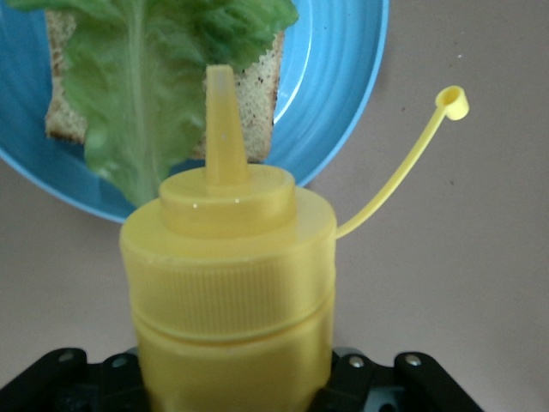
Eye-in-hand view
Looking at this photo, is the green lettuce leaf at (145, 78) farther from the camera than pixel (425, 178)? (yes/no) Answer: no
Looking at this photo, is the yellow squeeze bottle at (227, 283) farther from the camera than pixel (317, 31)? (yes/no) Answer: no
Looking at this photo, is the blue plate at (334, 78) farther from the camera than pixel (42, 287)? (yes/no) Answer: no
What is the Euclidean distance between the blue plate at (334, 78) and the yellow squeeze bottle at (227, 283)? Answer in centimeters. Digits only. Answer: 13.5
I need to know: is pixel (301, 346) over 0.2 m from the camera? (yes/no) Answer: no
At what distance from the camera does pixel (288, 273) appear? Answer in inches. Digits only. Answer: 3.1
